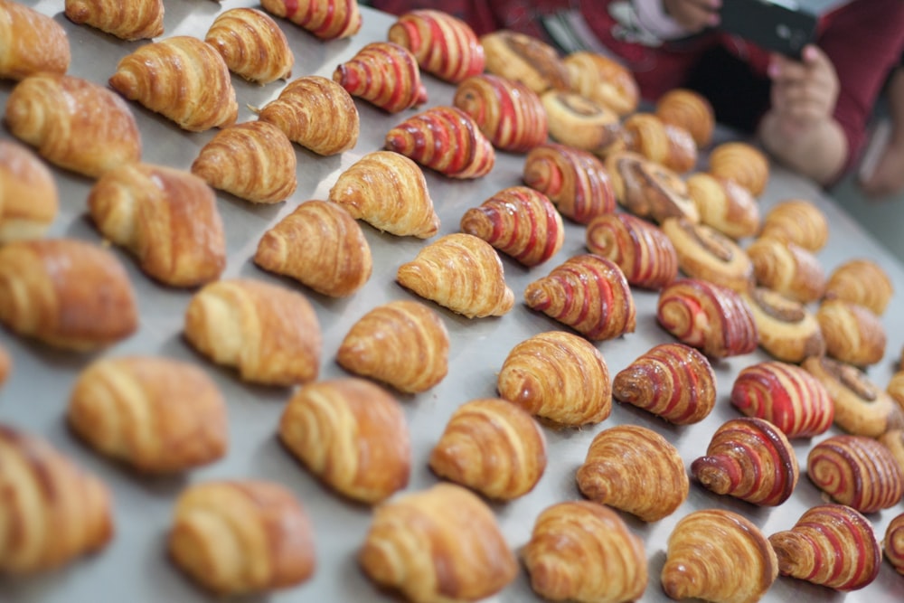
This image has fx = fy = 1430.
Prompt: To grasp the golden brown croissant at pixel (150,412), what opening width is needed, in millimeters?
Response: 74 millimeters

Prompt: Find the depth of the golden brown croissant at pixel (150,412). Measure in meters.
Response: 0.920 meters

